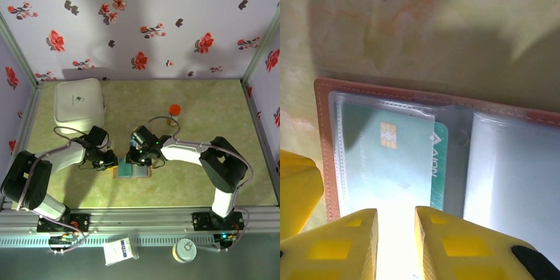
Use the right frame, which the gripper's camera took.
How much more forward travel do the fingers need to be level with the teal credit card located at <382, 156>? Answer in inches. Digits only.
1.5
